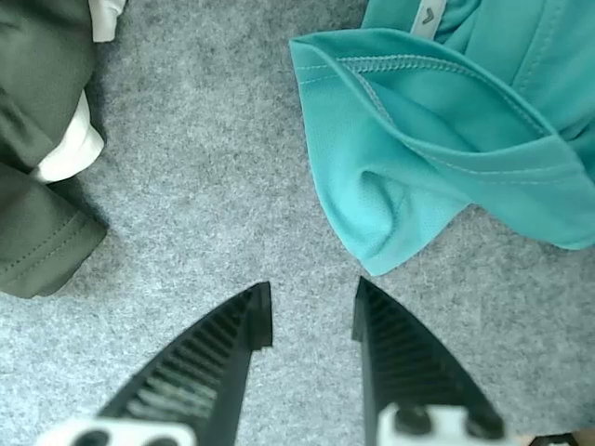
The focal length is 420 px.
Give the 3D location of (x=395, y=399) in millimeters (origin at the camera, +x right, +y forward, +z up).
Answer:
(20, 83, -34)

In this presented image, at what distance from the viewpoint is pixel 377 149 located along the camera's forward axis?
0.546 feet

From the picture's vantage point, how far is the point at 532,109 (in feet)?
0.53

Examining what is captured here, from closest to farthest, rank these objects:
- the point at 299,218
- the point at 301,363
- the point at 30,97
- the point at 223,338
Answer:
the point at 223,338 → the point at 30,97 → the point at 299,218 → the point at 301,363

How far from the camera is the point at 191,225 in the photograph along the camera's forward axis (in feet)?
0.67

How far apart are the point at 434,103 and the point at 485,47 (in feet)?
0.09

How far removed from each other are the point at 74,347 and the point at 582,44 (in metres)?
0.28

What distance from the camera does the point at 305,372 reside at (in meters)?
0.23

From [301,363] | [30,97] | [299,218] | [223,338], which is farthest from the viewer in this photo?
[301,363]

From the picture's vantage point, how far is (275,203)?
0.645 ft

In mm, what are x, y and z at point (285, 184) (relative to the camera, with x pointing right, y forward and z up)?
(-5, 193, 18)

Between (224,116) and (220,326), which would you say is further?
(224,116)

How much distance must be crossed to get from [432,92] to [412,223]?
5.5 centimetres

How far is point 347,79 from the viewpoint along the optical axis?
16.0 cm

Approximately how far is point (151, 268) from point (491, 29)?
18.5 centimetres

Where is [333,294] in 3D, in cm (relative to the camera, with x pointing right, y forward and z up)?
(1.9, 21.2, -3.5)

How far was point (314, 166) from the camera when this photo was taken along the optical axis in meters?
0.18

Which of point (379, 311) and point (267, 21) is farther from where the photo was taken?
point (267, 21)

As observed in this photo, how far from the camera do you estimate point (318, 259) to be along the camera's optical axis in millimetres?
205

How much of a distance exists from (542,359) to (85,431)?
0.712 feet

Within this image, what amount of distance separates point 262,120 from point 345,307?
101 mm

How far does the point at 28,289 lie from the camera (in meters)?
0.19

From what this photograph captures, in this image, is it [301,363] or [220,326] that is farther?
[301,363]
